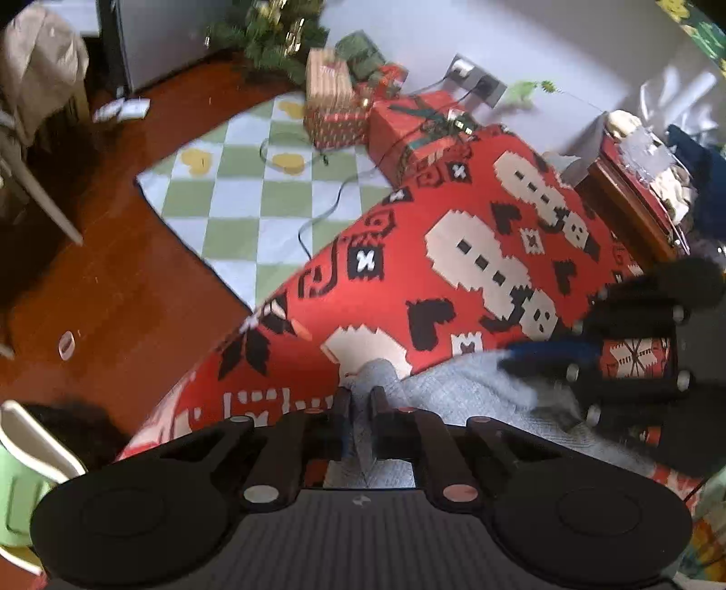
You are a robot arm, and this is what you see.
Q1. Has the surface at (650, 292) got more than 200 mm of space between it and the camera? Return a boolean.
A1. False

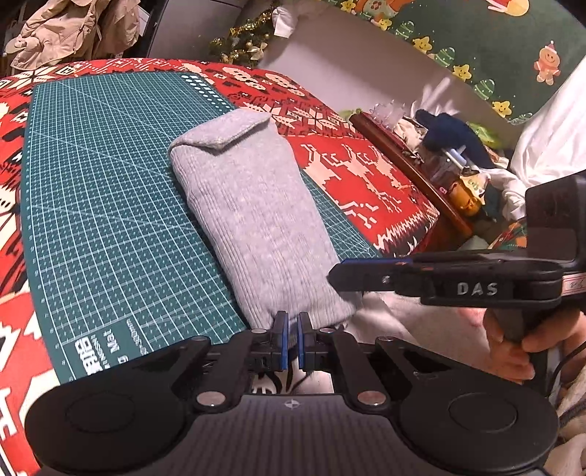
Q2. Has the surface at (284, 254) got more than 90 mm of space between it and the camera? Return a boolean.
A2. True

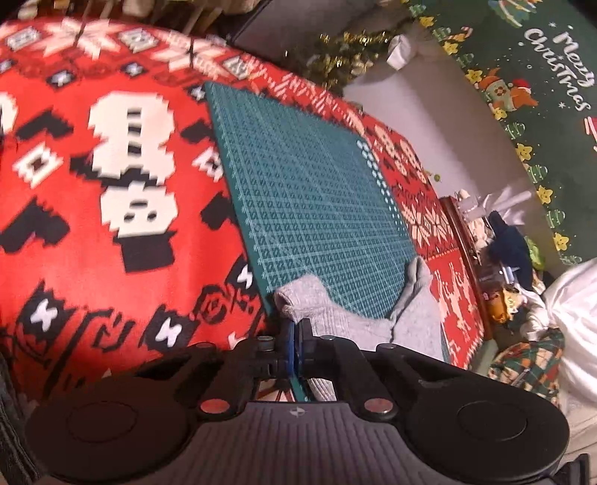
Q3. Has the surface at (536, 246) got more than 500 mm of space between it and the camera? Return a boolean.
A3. True

